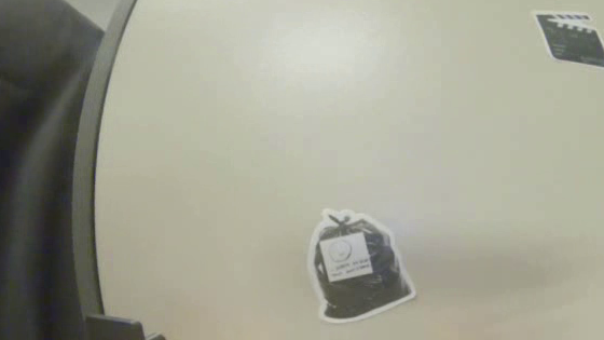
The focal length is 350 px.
the dark rectangular sticker depth value (cm)	13.3
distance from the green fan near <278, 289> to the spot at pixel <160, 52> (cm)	not in the image
Distance (the black bag-shaped sticker near <358, 268>, the spot at pixel <227, 252>) (cm)	5.9
camera-to-spot at pixel <430, 332> distance (cm)	12.0
spatial distance the spot at pixel <331, 119> to the spot at pixel <415, 274> (cm)	8.3
